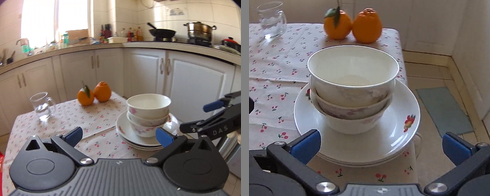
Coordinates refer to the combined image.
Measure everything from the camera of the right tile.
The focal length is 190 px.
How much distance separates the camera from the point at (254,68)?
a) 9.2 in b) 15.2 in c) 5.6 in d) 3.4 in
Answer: b
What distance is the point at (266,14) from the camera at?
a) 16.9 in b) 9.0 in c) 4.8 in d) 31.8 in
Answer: a
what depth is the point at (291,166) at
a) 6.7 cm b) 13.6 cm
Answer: a
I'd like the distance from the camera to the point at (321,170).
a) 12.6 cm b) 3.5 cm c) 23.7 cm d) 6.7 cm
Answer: c
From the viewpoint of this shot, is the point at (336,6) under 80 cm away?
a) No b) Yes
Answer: a
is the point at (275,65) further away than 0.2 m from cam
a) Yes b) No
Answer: a
